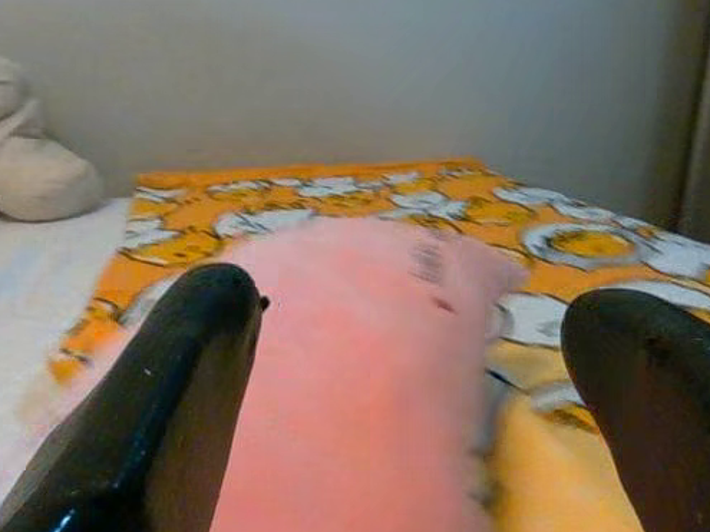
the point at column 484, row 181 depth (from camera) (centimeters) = 117.4
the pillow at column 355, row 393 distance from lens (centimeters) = 23.5
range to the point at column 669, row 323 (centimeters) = 8.3
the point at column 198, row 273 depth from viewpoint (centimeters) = 9.9
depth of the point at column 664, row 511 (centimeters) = 7.8
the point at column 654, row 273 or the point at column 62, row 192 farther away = point at column 62, row 192
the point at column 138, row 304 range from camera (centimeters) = 66.2
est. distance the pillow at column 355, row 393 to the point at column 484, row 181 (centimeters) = 100.0
